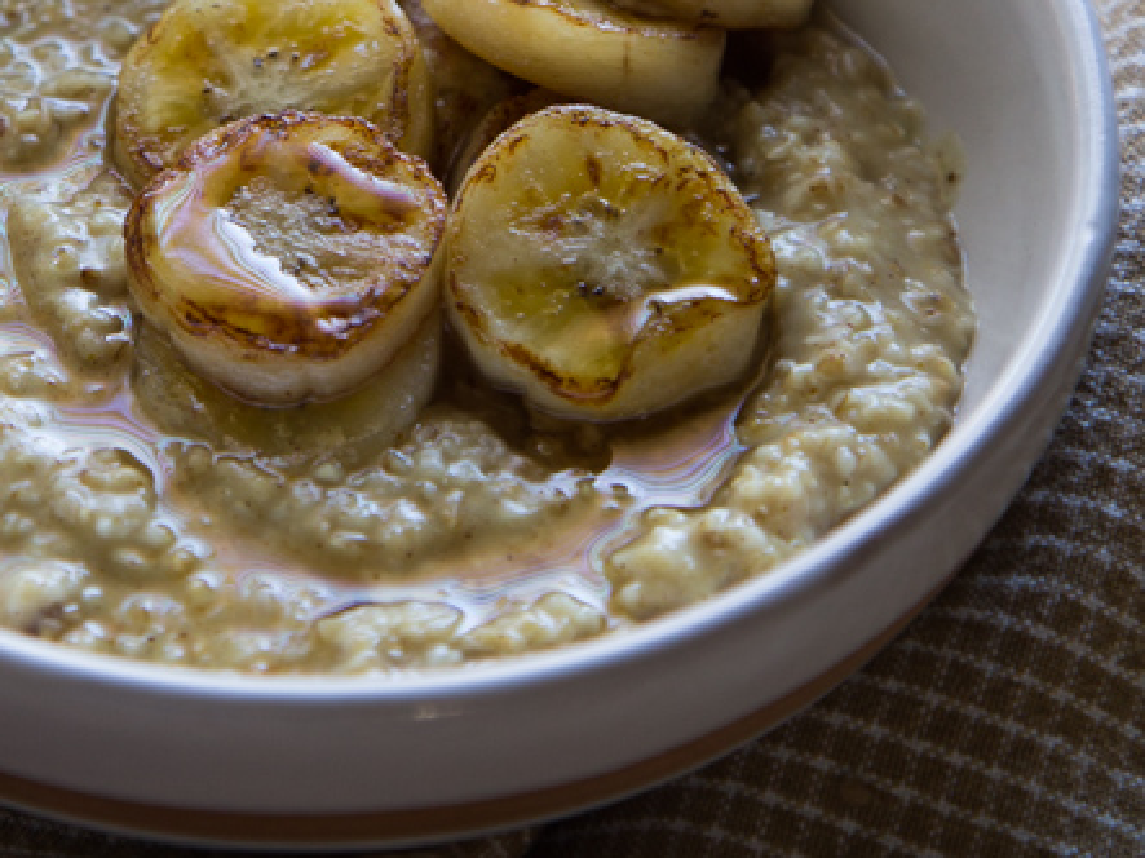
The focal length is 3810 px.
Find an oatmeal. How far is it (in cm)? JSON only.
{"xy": [120, 456], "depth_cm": 38.4}
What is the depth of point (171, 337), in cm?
38.6
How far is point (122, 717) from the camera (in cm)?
34.1
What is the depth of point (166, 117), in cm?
40.8
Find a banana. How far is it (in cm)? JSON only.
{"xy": [606, 267], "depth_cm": 38.6}
